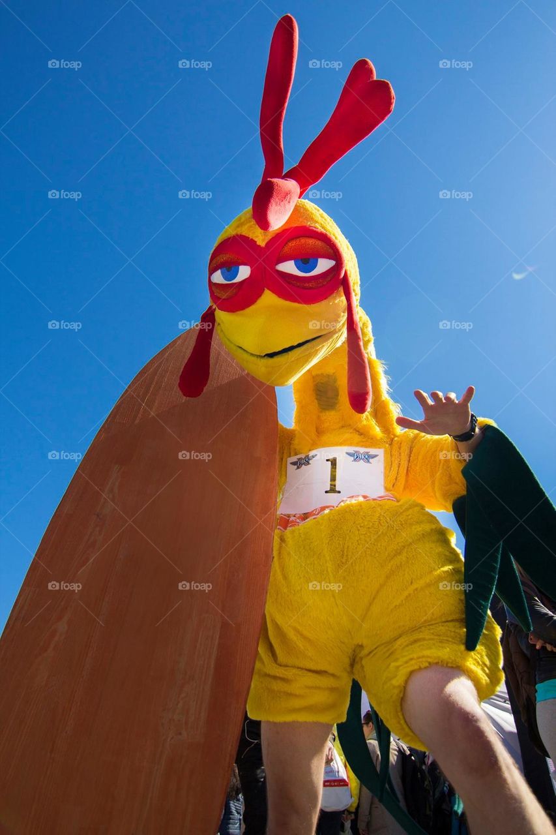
[request] the yellow shorts at 365,614 vs the red comb on head at 271,130, which is further away
[reply] the red comb on head
[request] need width of the yellow chicken costume at 336,447
[reply] about 0.7 m
[request] What depth would a depth sensor at the camera report for the yellow chicken costume at 336,447?
[reply] about 1.6 m
